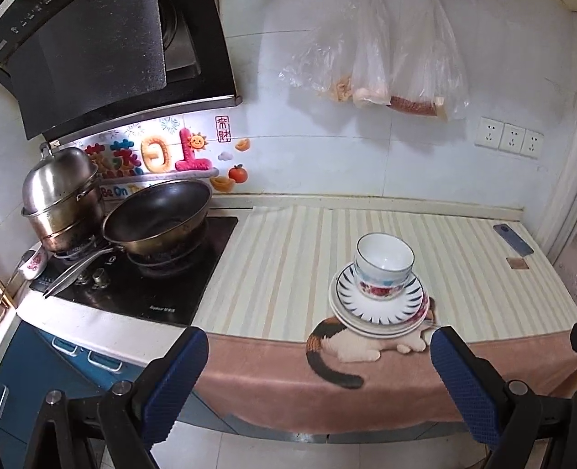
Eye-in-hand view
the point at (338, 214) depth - 822 mm
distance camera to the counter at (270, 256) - 696 mm
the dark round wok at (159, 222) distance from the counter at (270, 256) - 329 mm
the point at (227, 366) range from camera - 459 mm
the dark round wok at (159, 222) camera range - 722 mm
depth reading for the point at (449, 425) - 662 mm
